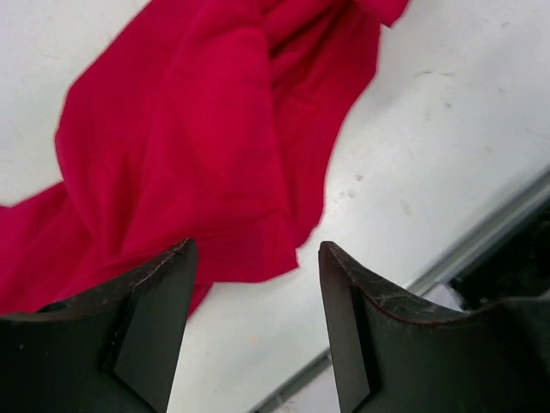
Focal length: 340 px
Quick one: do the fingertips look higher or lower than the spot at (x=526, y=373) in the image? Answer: Higher.
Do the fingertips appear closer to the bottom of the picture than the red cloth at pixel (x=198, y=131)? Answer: Yes.
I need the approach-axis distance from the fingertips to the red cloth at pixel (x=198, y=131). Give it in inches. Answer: 4 in.
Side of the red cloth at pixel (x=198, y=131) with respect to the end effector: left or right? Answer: Left.
